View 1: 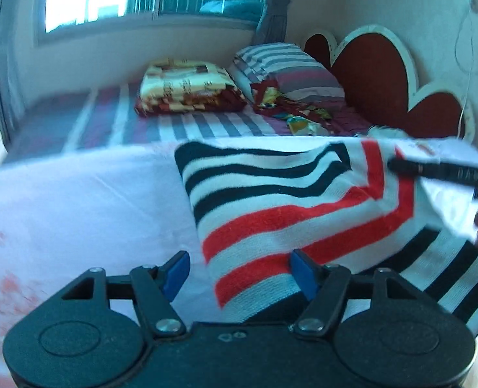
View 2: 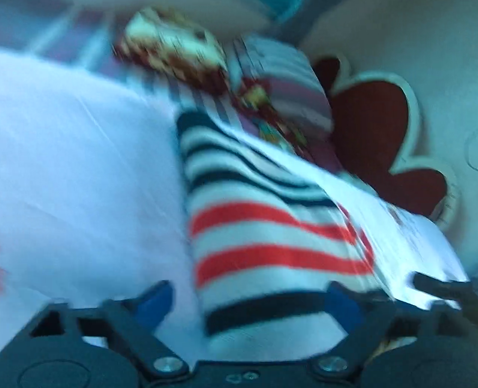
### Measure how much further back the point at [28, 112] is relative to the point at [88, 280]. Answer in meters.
0.033 m.

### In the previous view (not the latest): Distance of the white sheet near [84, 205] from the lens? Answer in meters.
0.192 m.

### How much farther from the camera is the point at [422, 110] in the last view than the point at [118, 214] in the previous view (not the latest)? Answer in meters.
0.951 m.

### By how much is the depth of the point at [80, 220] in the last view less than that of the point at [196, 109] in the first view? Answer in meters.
0.863 m.

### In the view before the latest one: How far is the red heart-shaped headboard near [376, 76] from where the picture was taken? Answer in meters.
1.068 m.

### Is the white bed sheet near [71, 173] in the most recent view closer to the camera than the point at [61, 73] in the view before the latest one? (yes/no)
Yes.

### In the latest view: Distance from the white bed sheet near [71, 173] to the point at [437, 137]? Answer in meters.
1.419 m.

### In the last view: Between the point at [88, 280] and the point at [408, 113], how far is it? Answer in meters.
1.452 m.

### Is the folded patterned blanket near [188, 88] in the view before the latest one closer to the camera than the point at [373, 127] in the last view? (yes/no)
Yes.

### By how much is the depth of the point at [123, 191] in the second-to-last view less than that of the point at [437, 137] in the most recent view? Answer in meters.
0.844 m.

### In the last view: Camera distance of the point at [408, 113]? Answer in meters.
1.151 m.

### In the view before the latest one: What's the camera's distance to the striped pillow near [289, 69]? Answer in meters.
1.110 m.

